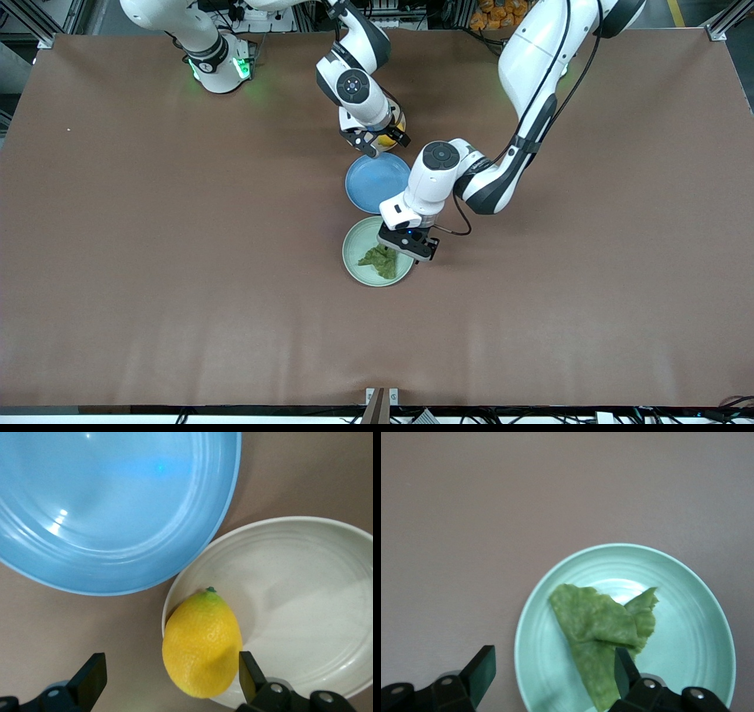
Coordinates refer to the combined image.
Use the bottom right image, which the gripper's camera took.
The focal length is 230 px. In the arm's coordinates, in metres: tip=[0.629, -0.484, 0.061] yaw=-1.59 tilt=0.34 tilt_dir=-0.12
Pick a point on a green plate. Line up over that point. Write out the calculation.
Green plate: at (695, 606)
Going straight down, the gripper lands at: (556, 653)
Gap right in the image ≈ 0.137 m
Gap up in the image ≈ 0.042 m
Image right, in the arm's axes = (cos(yaw), sin(yaw)) = (cos(-1.59), sin(-1.59)) = (-0.019, -1.000)
Image up, in the arm's axes = (-sin(yaw), cos(yaw)) = (1.000, -0.019)
Move = gap right × image right + gap up × image up = 0.137 × (-0.019, -1.000) + 0.042 × (1.000, -0.019) = (0.039, -0.138) m
New position = tip + move = (0.629, -0.484) + (0.039, -0.138) = (0.668, -0.622) m
Length of the move = √(0.039² + (-0.138)²) = 0.143 m
Lined up before the move (within 0.02 m)? 0.143 ≥ 0.02, so no
